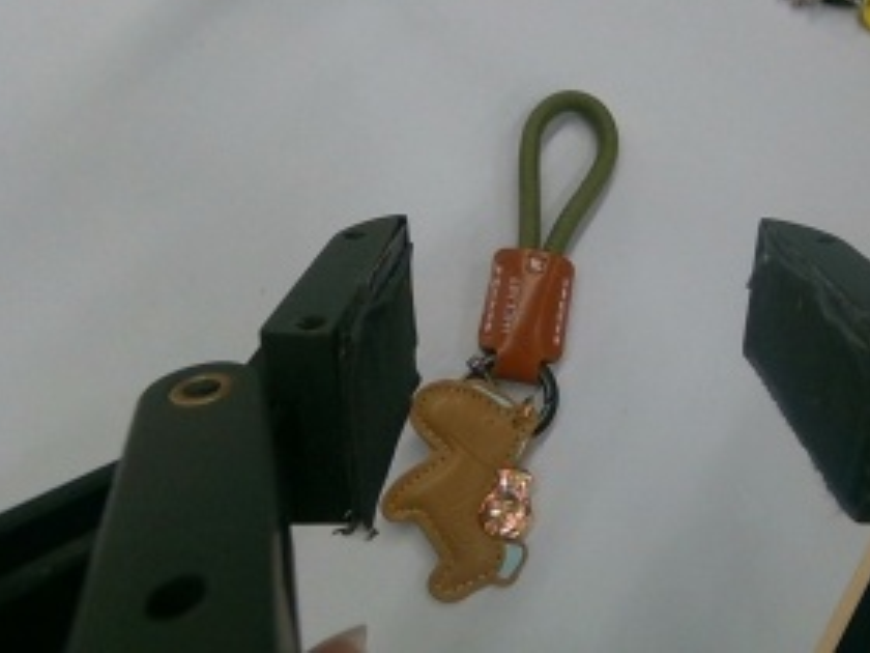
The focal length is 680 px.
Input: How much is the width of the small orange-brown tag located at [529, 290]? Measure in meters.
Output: 0.023 meters
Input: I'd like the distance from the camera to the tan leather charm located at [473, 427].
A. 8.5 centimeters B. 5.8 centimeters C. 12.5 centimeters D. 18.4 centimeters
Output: D
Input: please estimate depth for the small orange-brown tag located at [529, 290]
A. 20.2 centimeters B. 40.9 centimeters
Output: A
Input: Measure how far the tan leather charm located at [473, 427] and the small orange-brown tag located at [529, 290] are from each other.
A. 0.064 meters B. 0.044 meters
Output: B
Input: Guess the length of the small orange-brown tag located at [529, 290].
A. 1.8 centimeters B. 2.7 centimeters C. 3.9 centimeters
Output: C
